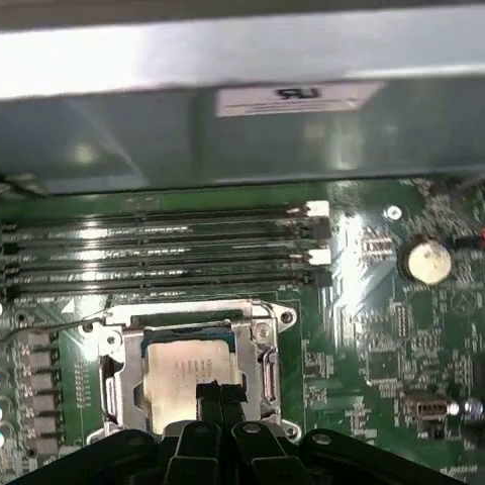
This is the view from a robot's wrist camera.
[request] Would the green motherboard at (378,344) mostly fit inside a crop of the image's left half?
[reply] no
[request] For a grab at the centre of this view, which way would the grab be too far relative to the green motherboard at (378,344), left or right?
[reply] left
